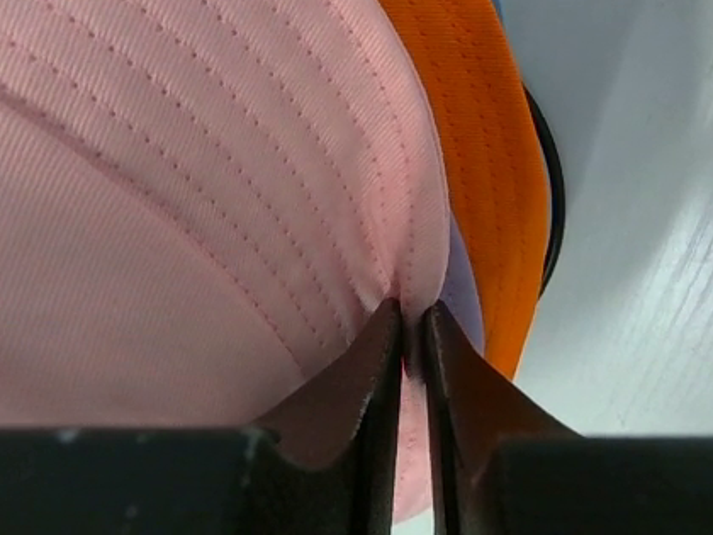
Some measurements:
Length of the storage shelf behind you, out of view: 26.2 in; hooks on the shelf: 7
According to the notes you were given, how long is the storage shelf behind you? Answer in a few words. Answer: 26.2 in long
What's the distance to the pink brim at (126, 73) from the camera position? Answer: 0.131 m
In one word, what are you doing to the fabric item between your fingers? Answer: Gripping
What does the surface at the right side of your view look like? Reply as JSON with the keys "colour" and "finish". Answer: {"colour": "pale grey", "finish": "smooth"}
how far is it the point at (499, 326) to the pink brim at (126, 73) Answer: 0.104 m
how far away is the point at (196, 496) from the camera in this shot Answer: 0.037 m
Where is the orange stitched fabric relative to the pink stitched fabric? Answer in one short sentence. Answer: The orange fabric is under the pink fabric, sticking out past its edge.
